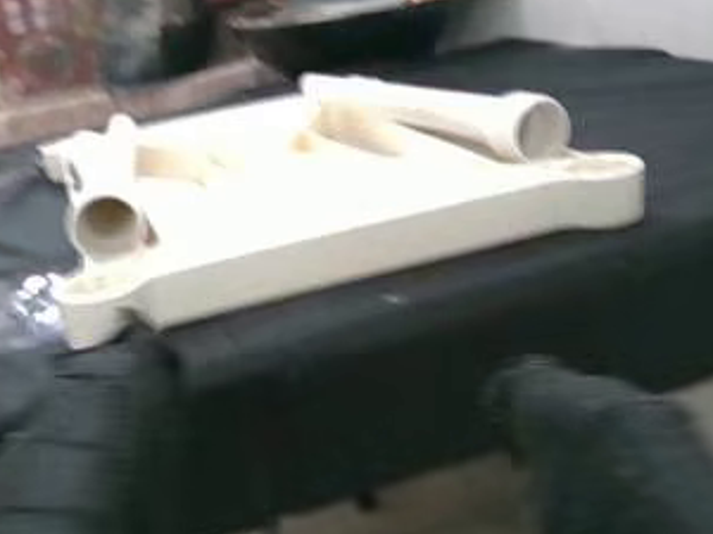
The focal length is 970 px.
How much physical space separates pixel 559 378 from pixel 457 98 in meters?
0.724

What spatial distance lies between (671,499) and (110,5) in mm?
1659

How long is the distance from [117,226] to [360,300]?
172 mm

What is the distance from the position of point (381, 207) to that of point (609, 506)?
55.9 cm

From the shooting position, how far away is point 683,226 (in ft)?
2.091

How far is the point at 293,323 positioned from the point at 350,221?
0.281 ft

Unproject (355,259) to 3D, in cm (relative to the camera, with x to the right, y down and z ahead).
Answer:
(0.0, -0.5, 61.5)

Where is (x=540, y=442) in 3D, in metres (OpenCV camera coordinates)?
(0.017, 0.016, 0.092)

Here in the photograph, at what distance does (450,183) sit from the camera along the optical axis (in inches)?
27.04

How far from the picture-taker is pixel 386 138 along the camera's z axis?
0.898m

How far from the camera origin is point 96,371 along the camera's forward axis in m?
0.096

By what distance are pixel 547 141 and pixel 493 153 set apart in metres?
0.049

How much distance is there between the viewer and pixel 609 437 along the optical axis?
0.085m

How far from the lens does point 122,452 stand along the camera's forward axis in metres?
0.079

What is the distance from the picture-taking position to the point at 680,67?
3.600 feet

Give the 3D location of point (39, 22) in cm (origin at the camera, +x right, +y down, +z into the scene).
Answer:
(-53.1, -41.1, 158.2)

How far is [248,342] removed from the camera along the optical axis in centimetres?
55.2

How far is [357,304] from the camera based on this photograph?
582 millimetres
